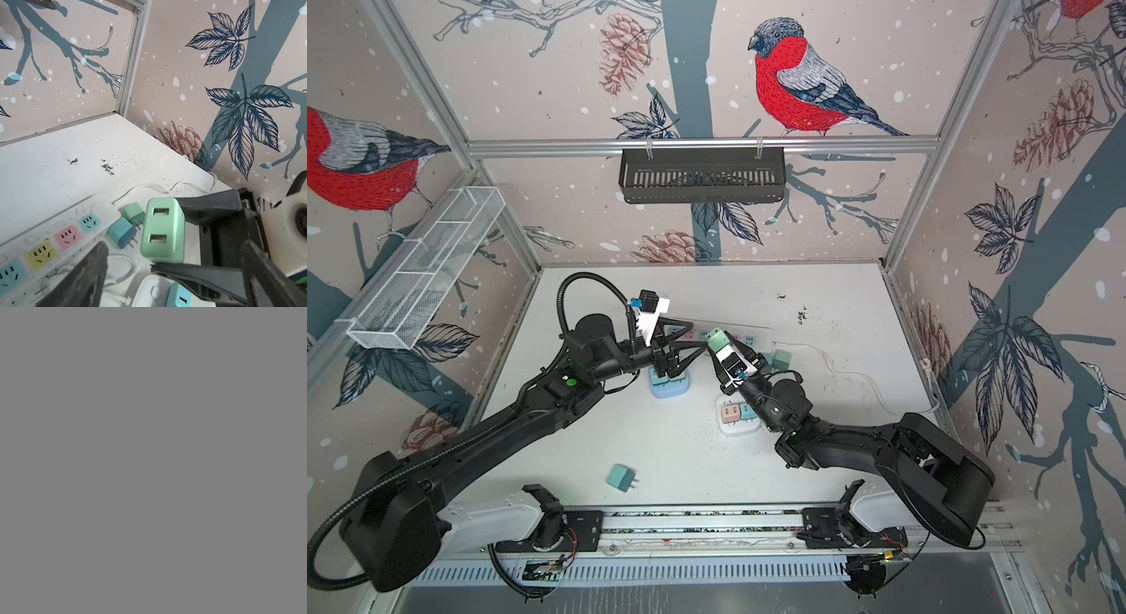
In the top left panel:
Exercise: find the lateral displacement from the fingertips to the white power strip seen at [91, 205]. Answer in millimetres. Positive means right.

-177

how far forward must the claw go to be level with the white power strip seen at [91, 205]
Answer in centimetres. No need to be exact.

23

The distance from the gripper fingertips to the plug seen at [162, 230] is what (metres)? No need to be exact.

0.03

